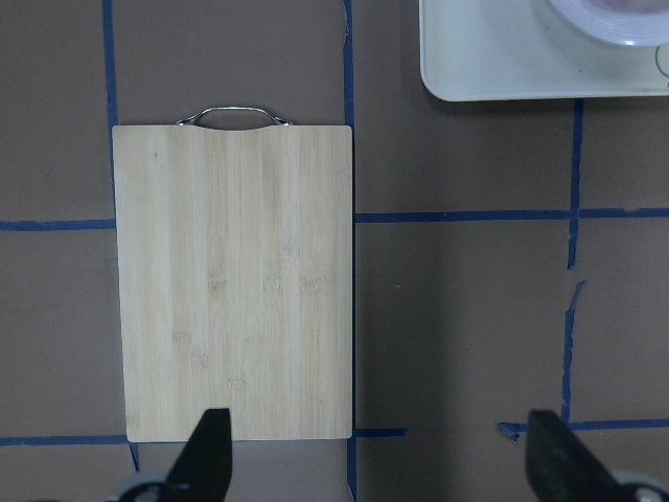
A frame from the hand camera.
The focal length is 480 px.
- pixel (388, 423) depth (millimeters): 543
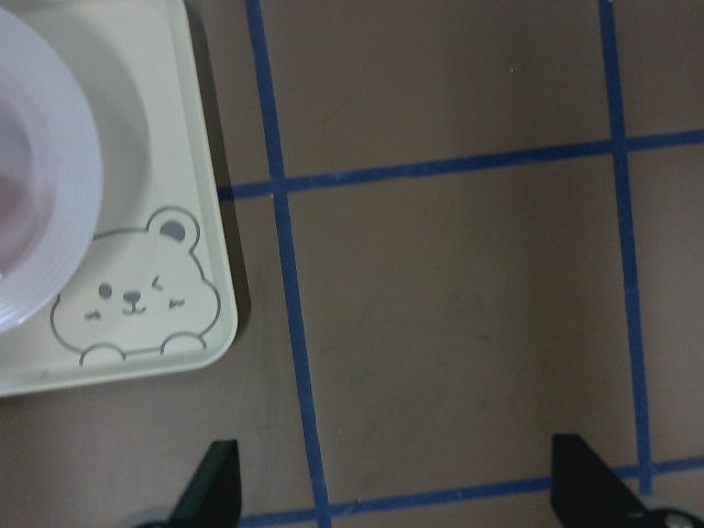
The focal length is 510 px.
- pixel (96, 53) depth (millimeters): 337
